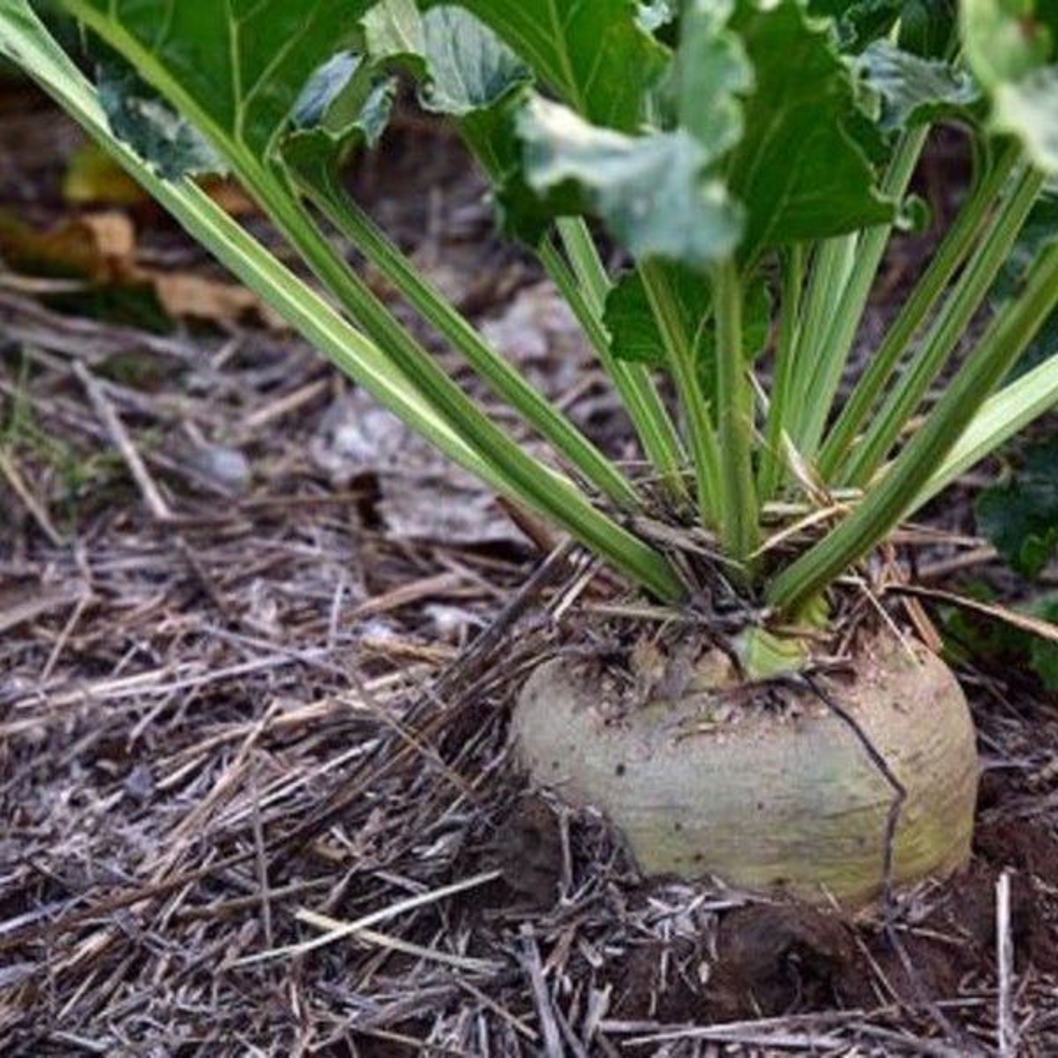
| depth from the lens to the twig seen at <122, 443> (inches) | 50 |
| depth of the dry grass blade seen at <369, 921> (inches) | 34 |
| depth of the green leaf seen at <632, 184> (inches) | 26 |
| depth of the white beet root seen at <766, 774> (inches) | 32 |
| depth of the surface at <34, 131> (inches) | 67 |
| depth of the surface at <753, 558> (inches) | 33 |
